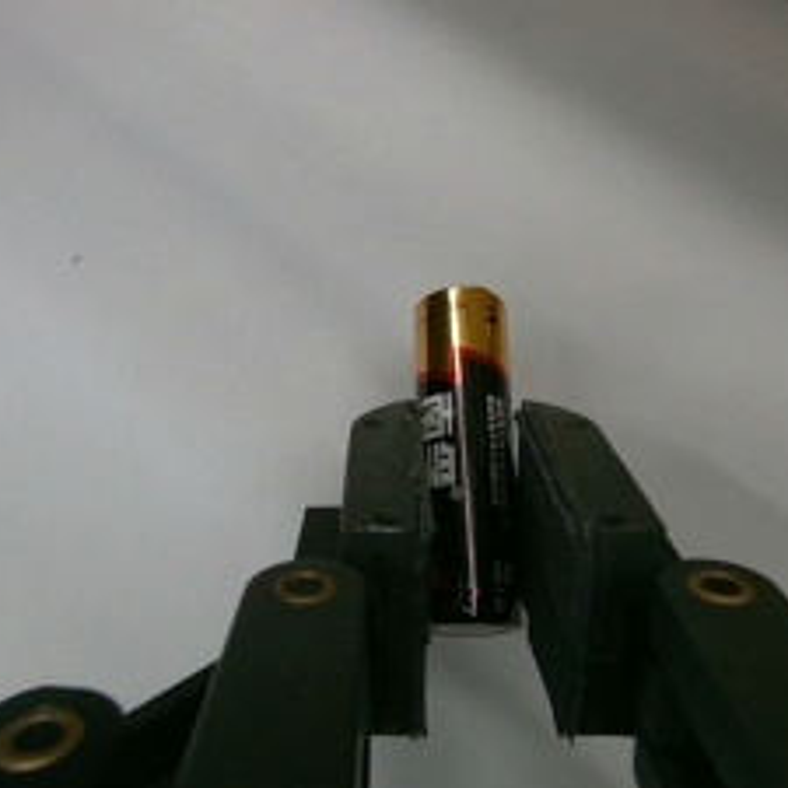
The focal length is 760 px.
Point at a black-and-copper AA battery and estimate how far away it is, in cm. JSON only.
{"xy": [460, 313], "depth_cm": 9.4}
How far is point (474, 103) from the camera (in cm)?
16.5
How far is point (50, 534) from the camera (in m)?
0.128
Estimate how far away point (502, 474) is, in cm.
9.2
